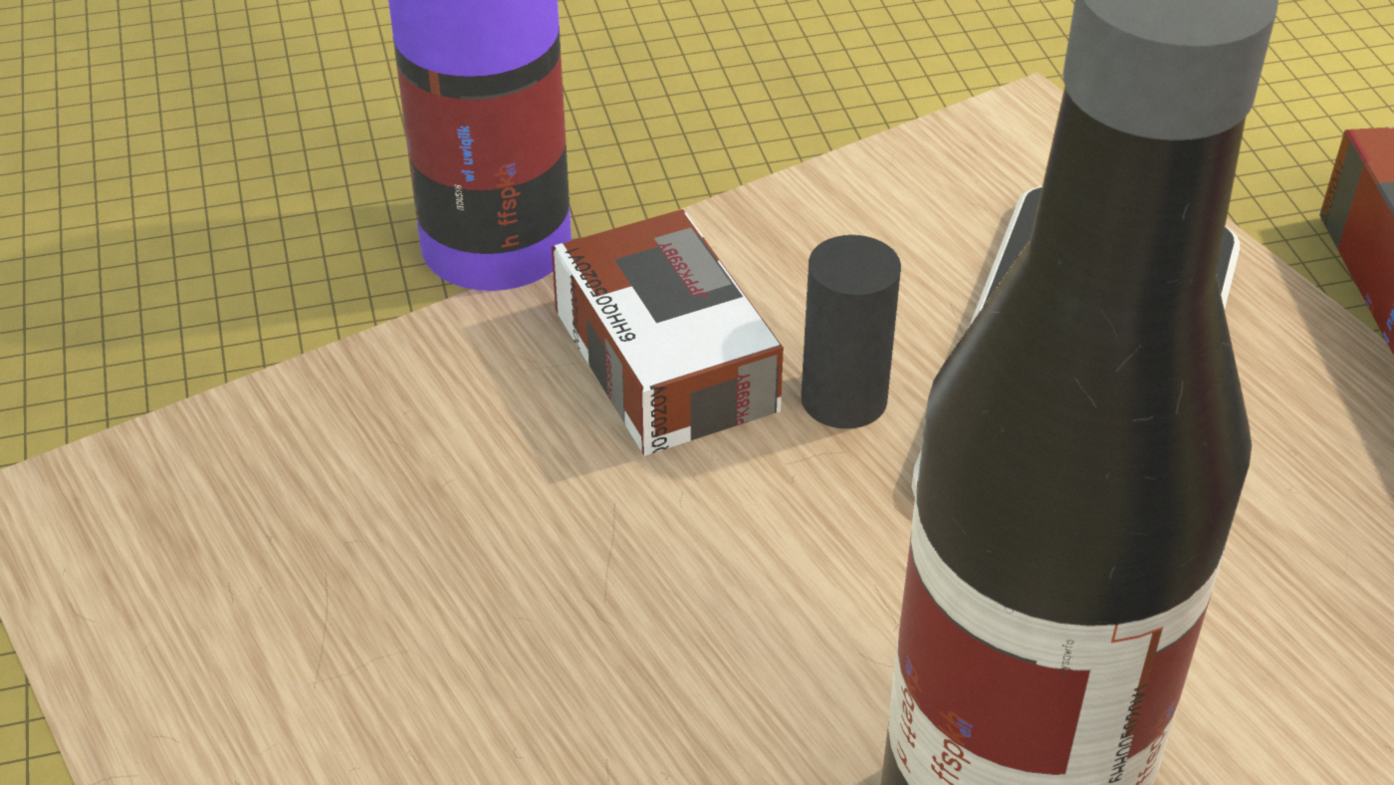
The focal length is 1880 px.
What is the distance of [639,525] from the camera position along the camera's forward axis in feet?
1.696

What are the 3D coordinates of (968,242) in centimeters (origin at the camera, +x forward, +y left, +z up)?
(60.4, -8.7, 4.8)

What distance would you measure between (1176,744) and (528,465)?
192 millimetres

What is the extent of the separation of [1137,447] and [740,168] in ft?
1.074

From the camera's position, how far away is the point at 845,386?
53.2cm

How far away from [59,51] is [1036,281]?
0.474 metres

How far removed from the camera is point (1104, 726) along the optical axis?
36.9cm

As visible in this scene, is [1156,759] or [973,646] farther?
[1156,759]

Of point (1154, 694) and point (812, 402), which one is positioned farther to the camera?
point (812, 402)

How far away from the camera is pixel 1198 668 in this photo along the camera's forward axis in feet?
1.582

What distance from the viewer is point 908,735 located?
15.79 inches

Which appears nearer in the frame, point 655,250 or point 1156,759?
point 1156,759

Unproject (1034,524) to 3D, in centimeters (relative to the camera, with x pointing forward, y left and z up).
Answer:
(33.2, -5.9, -2.3)

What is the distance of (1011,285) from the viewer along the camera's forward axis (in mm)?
329

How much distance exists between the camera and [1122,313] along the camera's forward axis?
31.1cm

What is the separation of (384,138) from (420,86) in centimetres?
10.8

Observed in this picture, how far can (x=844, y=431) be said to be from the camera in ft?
1.782

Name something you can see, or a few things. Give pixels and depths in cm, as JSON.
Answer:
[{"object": "cylinder", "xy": [849, 330], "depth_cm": 51.7}, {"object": "bottle", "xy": [1087, 428], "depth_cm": 32.1}]
